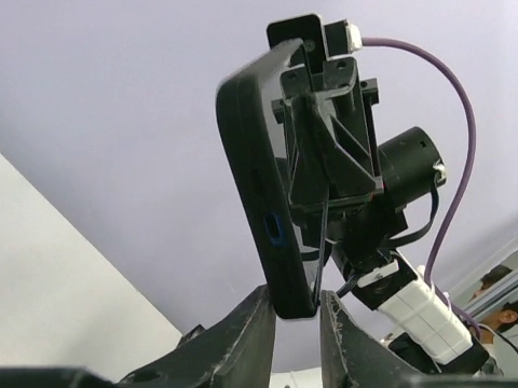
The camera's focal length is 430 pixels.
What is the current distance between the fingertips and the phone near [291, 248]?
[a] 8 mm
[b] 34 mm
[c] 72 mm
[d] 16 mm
[b]
